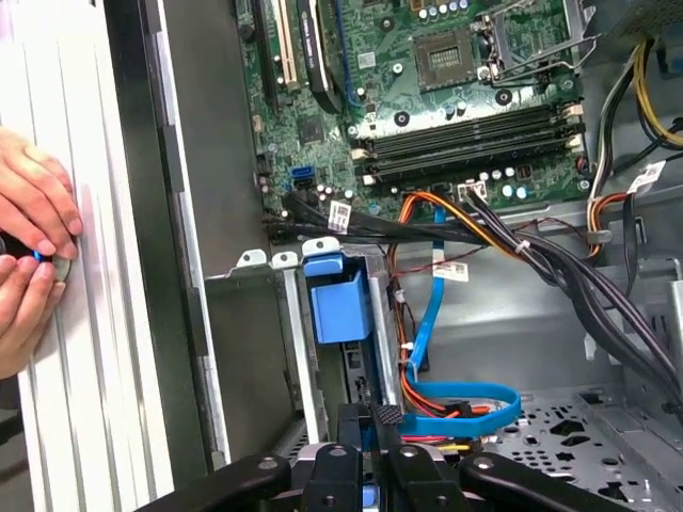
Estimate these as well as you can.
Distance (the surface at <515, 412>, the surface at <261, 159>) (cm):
25.8
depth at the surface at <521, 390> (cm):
32.7
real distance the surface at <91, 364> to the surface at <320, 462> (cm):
38.8
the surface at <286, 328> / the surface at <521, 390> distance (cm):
19.7
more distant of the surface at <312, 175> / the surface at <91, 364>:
surface at <91, 364>
